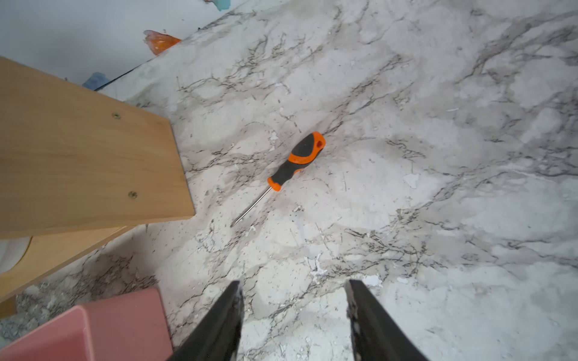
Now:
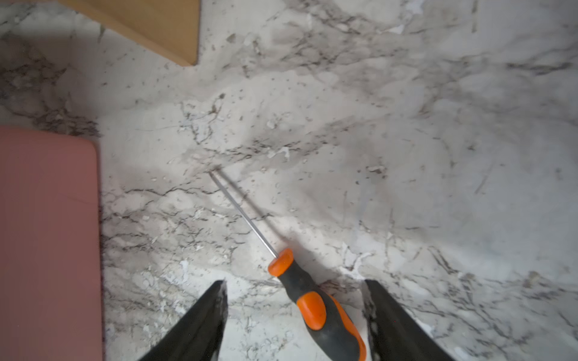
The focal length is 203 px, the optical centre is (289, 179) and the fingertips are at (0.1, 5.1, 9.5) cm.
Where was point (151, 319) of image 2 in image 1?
out of view
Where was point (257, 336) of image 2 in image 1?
[291, 356]
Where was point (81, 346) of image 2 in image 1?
out of view
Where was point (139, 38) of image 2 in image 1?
[163, 219]
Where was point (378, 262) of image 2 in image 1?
[327, 255]
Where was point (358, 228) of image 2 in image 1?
[306, 244]
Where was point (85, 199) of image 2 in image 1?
[159, 324]
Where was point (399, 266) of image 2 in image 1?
[338, 251]
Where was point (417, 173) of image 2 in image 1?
[315, 198]
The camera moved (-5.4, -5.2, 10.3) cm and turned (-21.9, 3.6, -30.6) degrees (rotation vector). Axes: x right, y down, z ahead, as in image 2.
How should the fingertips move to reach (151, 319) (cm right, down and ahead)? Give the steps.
In image 1: out of view, so can't triangulate
Estimated depth ≈ 16.8 cm
Right of the camera ≈ -11.5 cm
Down from the camera ≈ 10.9 cm
Offset = (right, down, depth) - fingertips = (-11.5, 10.9, 16.8) - (0.1, 5.1, 9.5) = (-11.6, 5.8, 7.3) cm
Would closing now pinch that exact spot? no
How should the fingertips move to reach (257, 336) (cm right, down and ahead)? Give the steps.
In image 1: (291, 356)
Lens distortion: small
Without the rotation = (291, 356) rotated by (21.9, -3.6, 30.6) degrees = (224, 233)
Shift in y = 233 - 336 = -103 px
Pixels from centre = 233 - 179 = 54 px
Depth = (focal length · move down - pixels from centre · move ahead) / shift = (203 · (-5.2) - 54 · 10.3) / (-103) = (-1055.6 - 556.2) / (-103) = -1611.8 / (-103) = 15.6 cm
Right of the camera ≈ -2.5 cm
Down from the camera ≈ 11.3 cm
Offset = (right, down, depth) - fingertips = (-2.5, 11.3, 15.6) - (0.1, 5.1, 9.5) = (-2.6, 6.2, 6.1) cm
Would closing now pinch that exact spot? no
